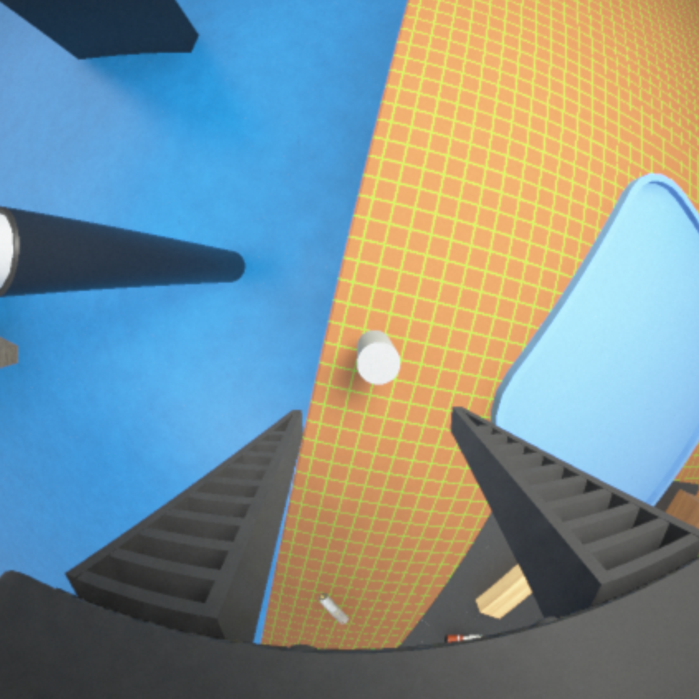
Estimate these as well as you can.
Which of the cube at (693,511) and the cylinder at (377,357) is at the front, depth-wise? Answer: The cylinder, by the look of it.
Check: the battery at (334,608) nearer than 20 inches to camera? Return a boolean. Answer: True
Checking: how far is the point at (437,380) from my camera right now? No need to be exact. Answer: Approximately 11 inches.
